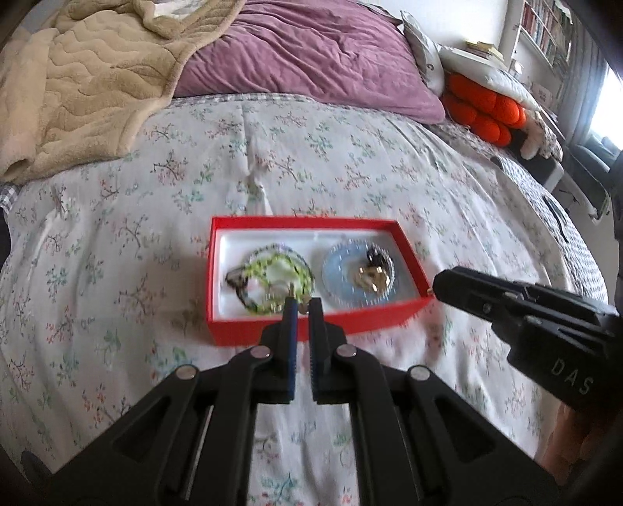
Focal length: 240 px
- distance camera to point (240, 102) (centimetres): 38.9
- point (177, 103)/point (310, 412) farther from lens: point (177, 103)
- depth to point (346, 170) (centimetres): 34.7
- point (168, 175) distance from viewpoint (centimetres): 28.6
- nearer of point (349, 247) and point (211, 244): point (211, 244)
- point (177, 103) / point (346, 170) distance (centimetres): 39.3
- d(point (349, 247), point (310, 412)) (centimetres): 14.5
